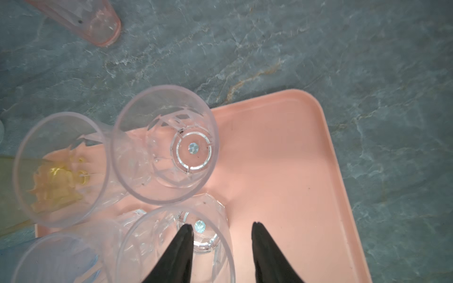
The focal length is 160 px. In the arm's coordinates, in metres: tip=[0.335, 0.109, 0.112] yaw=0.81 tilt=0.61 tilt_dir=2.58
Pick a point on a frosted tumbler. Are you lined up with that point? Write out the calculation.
Frosted tumbler: pixel (217, 255)
Where the gripper would land if it went straight down: (231, 195)
Error right in the picture ≈ -0.016 m
Error up in the picture ≈ -0.066 m
Picture right, in the arm's axes = (cos(yaw), sin(yaw)) = (cos(0.81), sin(0.81)) = (0.689, 0.724)
Picture up, in the arm's axes = (-sin(yaw), cos(yaw)) = (-0.724, 0.689)
Move = error right × picture right + error up × picture up = -0.016 × (0.689, 0.724) + (-0.066) × (-0.724, 0.689) = (0.037, -0.057) m
Goal = tip + move = (0.335, 0.109) + (0.037, -0.057) = (0.372, 0.052) m
Length of the move = √(0.037² + (-0.057)²) = 0.068 m
Lined up (within 0.02 m)? 0.068 ≥ 0.02, so no
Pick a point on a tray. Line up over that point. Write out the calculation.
Tray: pixel (276, 181)
Where the gripper would land if it went straight down: (231, 195)
Error right in the picture ≈ 0.055 m
Error up in the picture ≈ 0.016 m
Picture right, in the arm's axes = (cos(yaw), sin(yaw)) = (cos(0.81), sin(0.81)) = (0.689, 0.724)
Picture up, in the arm's axes = (-sin(yaw), cos(yaw)) = (-0.724, 0.689)
Move = error right × picture right + error up × picture up = 0.055 × (0.689, 0.724) + 0.016 × (-0.724, 0.689) = (0.026, 0.051) m
Goal = tip + move = (0.335, 0.109) + (0.026, 0.051) = (0.361, 0.160) m
Length of the move = √(0.026² + 0.051²) = 0.057 m
Lined up already (within 0.02 m)? 0.057 ≥ 0.02, so no
